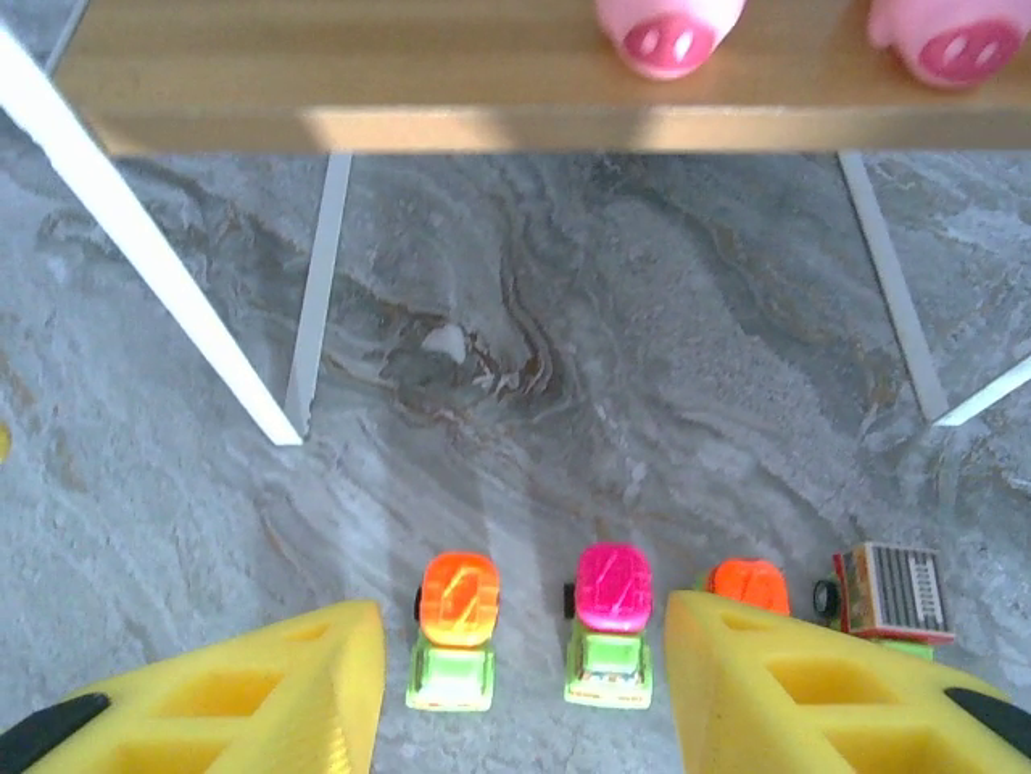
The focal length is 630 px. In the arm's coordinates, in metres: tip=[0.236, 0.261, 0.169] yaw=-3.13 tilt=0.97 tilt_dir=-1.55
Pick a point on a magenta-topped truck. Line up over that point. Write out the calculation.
Magenta-topped truck: pixel (612, 629)
Spot straight below the gripper: (532, 699)
Gap right in the image ≈ 0.027 m
Gap up in the image ≈ 0.019 m
Image right, in the arm's axes = (cos(yaw), sin(yaw)) = (cos(-3.13), sin(-3.13)) = (-1.000, -0.012)
Image up, in the arm's axes = (-sin(yaw), cos(yaw)) = (0.012, -1.000)
Move = gap right × image right + gap up × image up = 0.027 × (-1.000, -0.012) + 0.019 × (0.012, -1.000) = (-0.027, -0.019) m
Target = tip + move = (0.236, 0.261) + (-0.027, -0.019) = (0.209, 0.242) m
Distance to move = √((-0.027)² + (-0.019)²) = 0.033 m
Lined up to begin with (within 0.02 m)? 0.033 ≥ 0.02, so no
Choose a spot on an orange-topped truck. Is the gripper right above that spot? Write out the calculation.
Orange-topped truck: pixel (456, 632)
Spot straight below the gripper: (532, 699)
Gap right in the image ≈ -0.024 m
Gap up in the image ≈ 0.017 m
Image right, in the arm's axes = (cos(yaw), sin(yaw)) = (cos(-3.13), sin(-3.13)) = (-1.000, -0.012)
Image up, in the arm's axes = (-sin(yaw), cos(yaw)) = (0.012, -1.000)
Move = gap right × image right + gap up × image up = -0.024 × (-1.000, -0.012) + 0.017 × (0.012, -1.000) = (0.024, -0.017) m
Target = tip + move = (0.236, 0.261) + (0.024, -0.017) = (0.260, 0.244) m
Distance to move = √(0.024² + (-0.017)²) = 0.029 m
Lined up (within 0.02 m)? 0.029 ≥ 0.02, so no
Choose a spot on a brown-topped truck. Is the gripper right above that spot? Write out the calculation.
Brown-topped truck: pixel (885, 594)
Spot straight below the gripper: (532, 699)
Gap right in the image ≈ 0.117 m
Gap up in the image ≈ 0.028 m
Image right, in the arm's axes = (cos(yaw), sin(yaw)) = (cos(-3.13), sin(-3.13)) = (-1.000, -0.012)
Image up, in the arm's axes = (-sin(yaw), cos(yaw)) = (0.012, -1.000)
Move = gap right × image right + gap up × image up = 0.117 × (-1.000, -0.012) + 0.028 × (0.012, -1.000) = (-0.117, -0.029) m
Target = tip + move = (0.236, 0.261) + (-0.117, -0.029) = (0.119, 0.232) m
Distance to move = √((-0.117)² + (-0.029)²) = 0.121 m
Lined up (within 0.02 m)? 0.121 ≥ 0.02, so no
